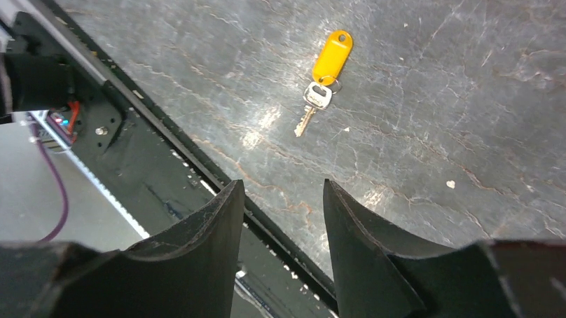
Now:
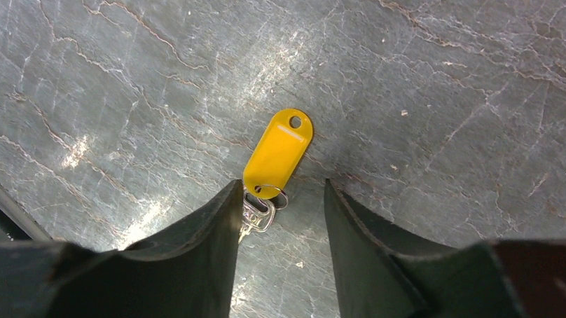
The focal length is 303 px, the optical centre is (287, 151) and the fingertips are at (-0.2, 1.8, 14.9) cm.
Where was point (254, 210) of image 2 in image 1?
[318, 96]
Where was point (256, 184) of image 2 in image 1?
[320, 77]
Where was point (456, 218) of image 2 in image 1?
[440, 85]
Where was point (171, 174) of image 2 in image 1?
[266, 81]
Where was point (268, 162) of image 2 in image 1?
[326, 64]
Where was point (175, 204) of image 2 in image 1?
[268, 101]
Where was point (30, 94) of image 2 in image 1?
[180, 43]
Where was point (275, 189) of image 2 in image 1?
[331, 78]
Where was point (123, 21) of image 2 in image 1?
out of view
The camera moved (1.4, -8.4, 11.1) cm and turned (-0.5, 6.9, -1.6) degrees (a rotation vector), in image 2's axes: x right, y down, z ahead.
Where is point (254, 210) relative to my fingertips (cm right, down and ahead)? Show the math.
Same point in image 1: (318, 96)
Lens distortion: small
With the camera's turn undone = (318, 96) rotated by (0.5, -6.9, 1.6) degrees = (283, 94)
Shift in y = 94 - 210 = -116 px
Pixels from centre = 94 - 151 = -57 px
Depth = (focal length · move down - pixels from centre · move ahead) / shift = (303 · (-8.4) - (-57) · 11.1) / (-116) = (-2545.2 - (-632.7)) / (-116) = -1912.5 / (-116) = 16.5 cm
Right of the camera = (x - centre x) · depth / focal length = (254 - 287) · 16.5 / 303 = -1.8 cm
Down from the camera = (y - centre y) · depth / focal length = (210 - 151) · 16.5 / 303 = 3.2 cm
From the fingertips = (right, down, depth) - fingertips = (-1.8, 3.2, 16.5) - (-0.2, 1.8, 14.9) = (-1.6, 1.4, 1.6) cm
Is that point where the fingertips would close? no
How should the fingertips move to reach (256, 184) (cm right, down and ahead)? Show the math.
Same point in image 1: (320, 77)
Lens distortion: small
With the camera's turn undone = (320, 77) rotated by (0.5, -6.9, 1.6) degrees = (285, 75)
Shift in y = 75 - 184 = -109 px
Pixels from centre = 75 - 151 = -76 px
Depth = (focal length · move down - pixels from centre · move ahead) / shift = (303 · (-8.4) - (-76) · 11.1) / (-109) = (-2545.2 - (-843.6)) / (-109) = -1701.6 / (-109) = 15.6 cm
Right of the camera = (x - centre x) · depth / focal length = (256 - 287) · 15.6 / 303 = -1.6 cm
Down from the camera = (y - centre y) · depth / focal length = (184 - 151) · 15.6 / 303 = 1.7 cm
From the fingertips = (right, down, depth) - fingertips = (-1.6, 1.7, 15.6) - (-0.2, 1.8, 14.9) = (-1.4, -0.1, 0.7) cm
Is that point where the fingertips would close? maybe
